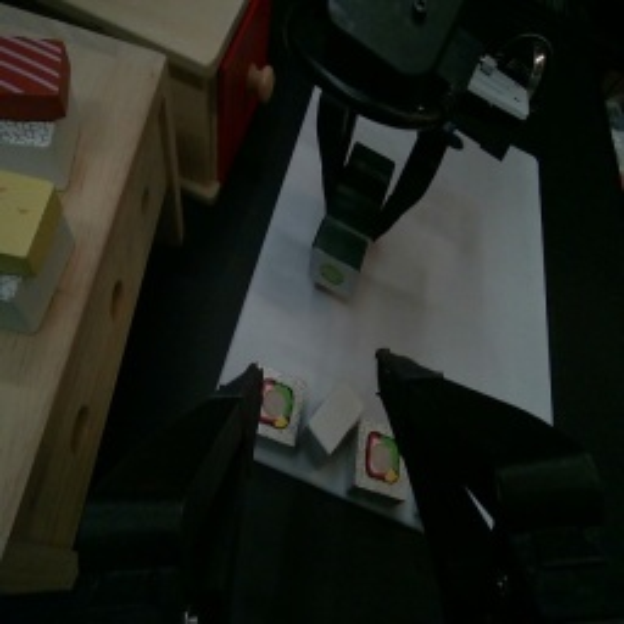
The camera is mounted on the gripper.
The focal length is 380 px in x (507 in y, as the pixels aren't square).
From the lens, the roll near (349, 225) is about 10.9 in away.
Measured from the camera, the spot at pixel (164, 354) is 10.8 in away.
The spot at pixel (359, 564) has a depth from the camera of 9.8 in.
The depth of the spot at pixel (130, 527) is 2.5 in.
In this image, the depth of the spot at pixel (381, 481) is roughly 9.8 in.
From the viewpoint of this photo, the spot at pixel (123, 30) is 9.3 in away.
In camera coordinates, the spot at pixel (254, 223) has a depth of 12.8 in.
